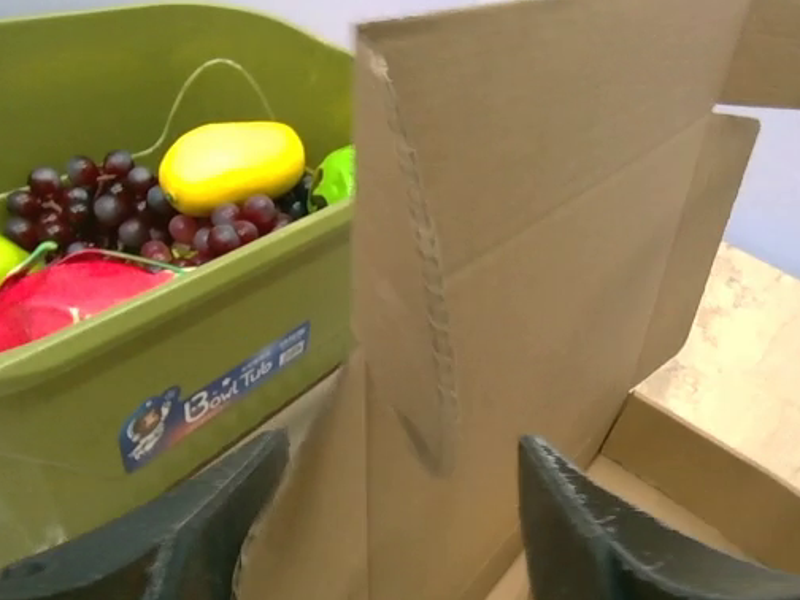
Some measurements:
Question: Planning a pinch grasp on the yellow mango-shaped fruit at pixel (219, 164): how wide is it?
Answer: The yellow mango-shaped fruit at pixel (219, 164): about 56 mm.

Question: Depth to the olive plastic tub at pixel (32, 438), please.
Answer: The camera is 229 mm from the olive plastic tub at pixel (32, 438).

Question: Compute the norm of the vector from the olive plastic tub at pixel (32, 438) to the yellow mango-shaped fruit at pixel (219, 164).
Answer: Around 241 mm, point to point.

